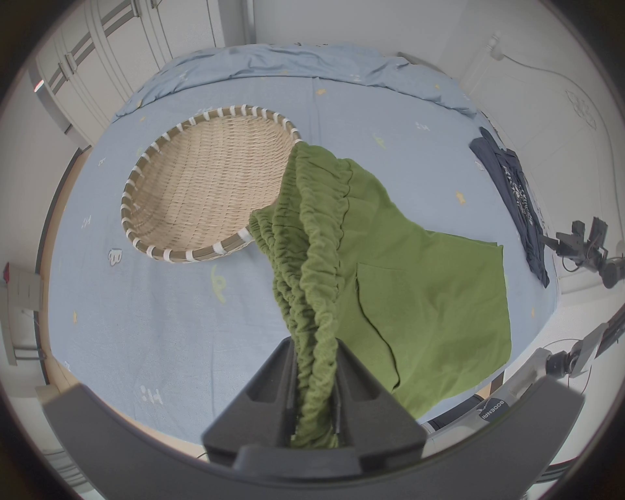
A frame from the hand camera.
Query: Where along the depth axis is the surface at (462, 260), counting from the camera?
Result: I'd estimate 23.6 cm.
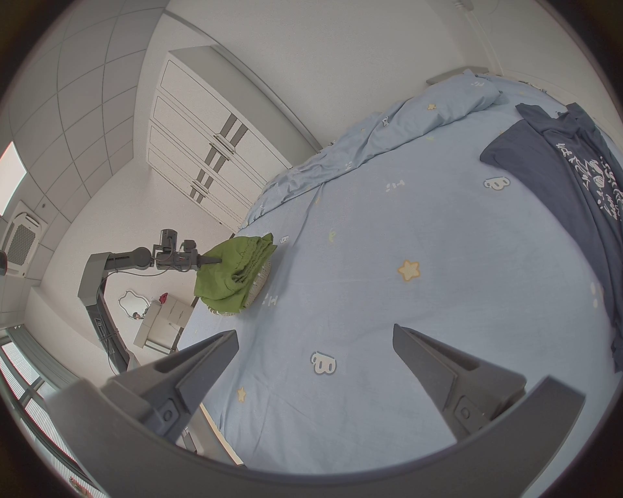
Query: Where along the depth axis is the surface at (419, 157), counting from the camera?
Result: I'd estimate 37.2 cm.
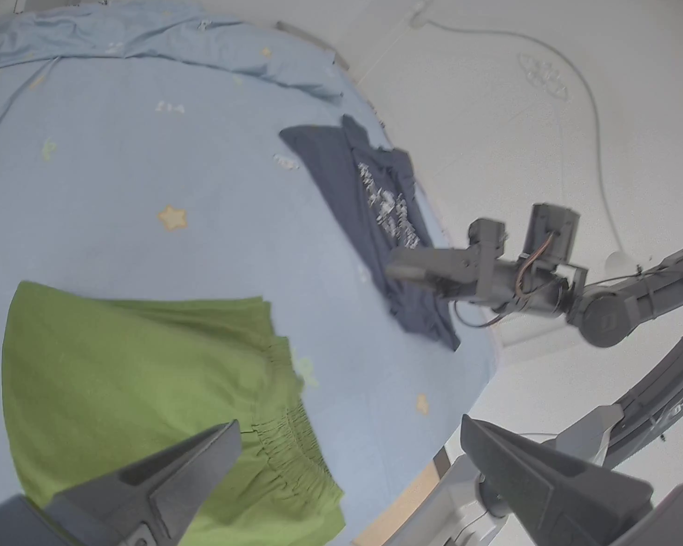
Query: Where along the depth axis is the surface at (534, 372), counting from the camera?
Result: I'd estimate 54.5 cm.
